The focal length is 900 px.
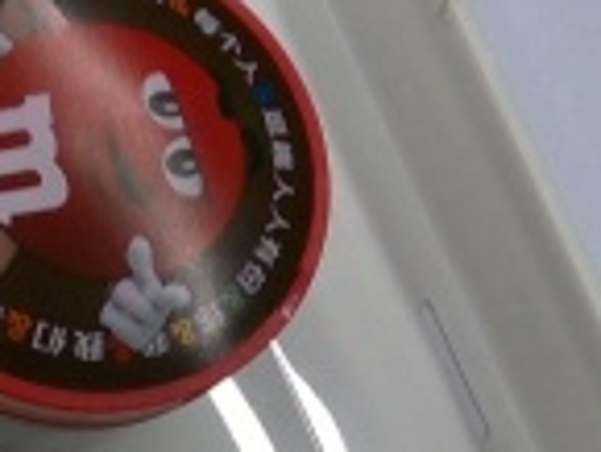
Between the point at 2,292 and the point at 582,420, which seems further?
the point at 582,420

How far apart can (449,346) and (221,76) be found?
0.394 ft

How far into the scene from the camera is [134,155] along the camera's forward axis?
112 mm

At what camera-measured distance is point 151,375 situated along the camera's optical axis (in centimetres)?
10.7

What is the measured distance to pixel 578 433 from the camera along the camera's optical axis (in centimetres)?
21.2

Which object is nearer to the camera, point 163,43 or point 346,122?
point 163,43

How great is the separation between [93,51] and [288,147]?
0.093ft

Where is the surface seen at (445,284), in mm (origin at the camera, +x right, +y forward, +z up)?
(35, 225, -15)

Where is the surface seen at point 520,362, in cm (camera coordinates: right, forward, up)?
(5.1, 21.8, -3.3)

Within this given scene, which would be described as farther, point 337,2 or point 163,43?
point 337,2

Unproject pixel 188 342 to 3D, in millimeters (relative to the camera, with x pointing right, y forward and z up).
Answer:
(-14, 110, -14)

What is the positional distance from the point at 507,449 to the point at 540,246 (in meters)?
0.052

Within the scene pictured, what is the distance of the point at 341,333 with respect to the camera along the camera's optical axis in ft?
0.689

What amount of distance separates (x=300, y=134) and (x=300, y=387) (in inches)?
3.57

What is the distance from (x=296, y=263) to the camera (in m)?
0.119

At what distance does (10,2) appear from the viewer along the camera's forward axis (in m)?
0.113

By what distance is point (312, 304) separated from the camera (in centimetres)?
20.9

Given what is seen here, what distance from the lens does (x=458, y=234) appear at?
0.727 ft

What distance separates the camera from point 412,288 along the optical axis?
222 mm

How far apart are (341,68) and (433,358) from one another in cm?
7.4

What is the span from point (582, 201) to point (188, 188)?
16.6 centimetres
